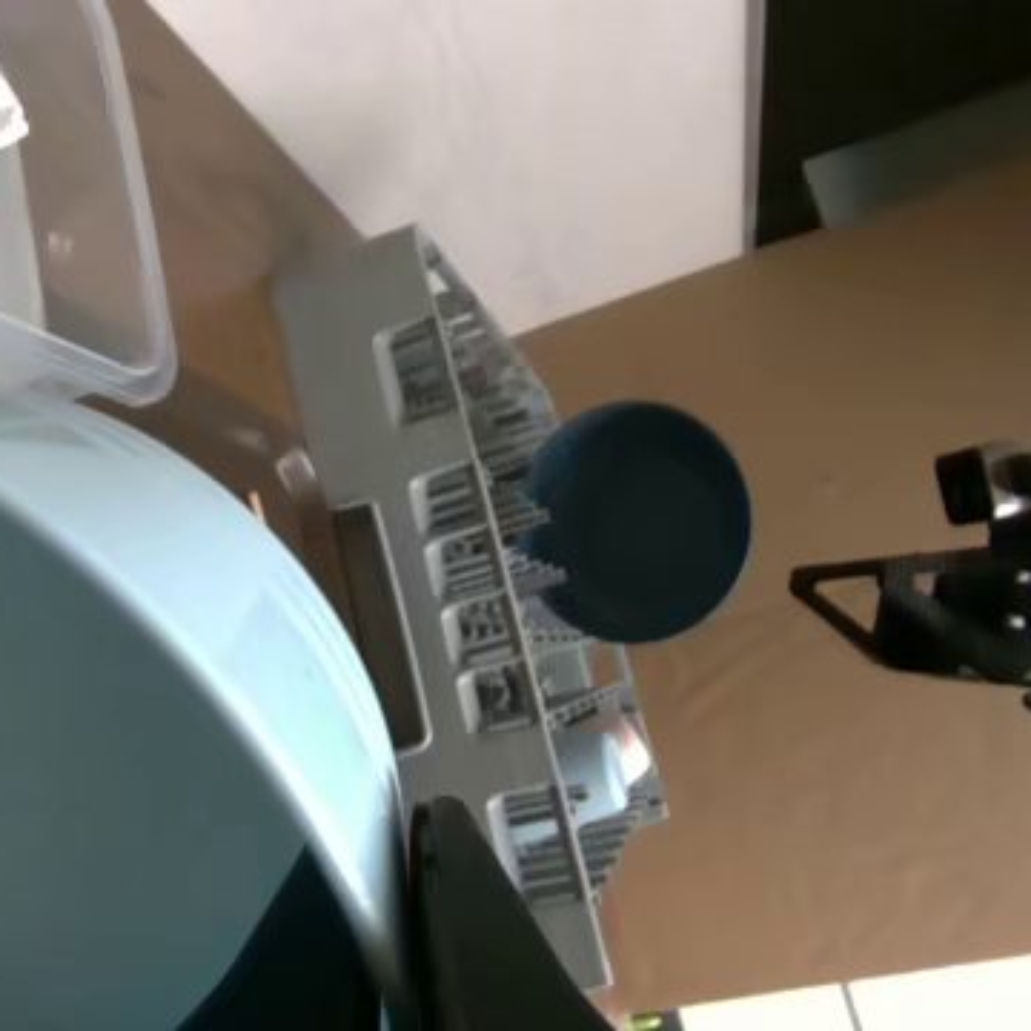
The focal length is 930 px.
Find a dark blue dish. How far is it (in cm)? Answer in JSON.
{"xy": [640, 491], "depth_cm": 79.5}
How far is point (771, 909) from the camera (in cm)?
103.5
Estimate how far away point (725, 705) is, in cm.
107.2
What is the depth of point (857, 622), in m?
0.527
